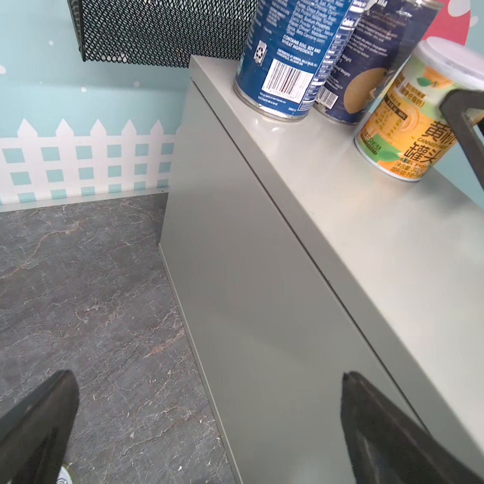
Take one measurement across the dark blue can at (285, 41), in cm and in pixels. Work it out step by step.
Actual span ≈ 7.7 cm
Endpoints: (252, 24), (332, 66)
Span in pixels = √((332 − 252)² + (66 − 24)²) = 90 px
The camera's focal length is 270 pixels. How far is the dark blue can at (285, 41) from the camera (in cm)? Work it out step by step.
Depth = focal length × actual span / span in pixels = 270 × 7.7 / 90 = 23.1 cm
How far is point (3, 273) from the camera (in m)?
0.458
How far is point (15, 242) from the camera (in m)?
0.496
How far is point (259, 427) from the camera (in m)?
0.294
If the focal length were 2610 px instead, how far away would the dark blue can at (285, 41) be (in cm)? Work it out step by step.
Depth = focal length × actual span / span in pixels = 2610 × 7.7 / 90 = 223.3 cm
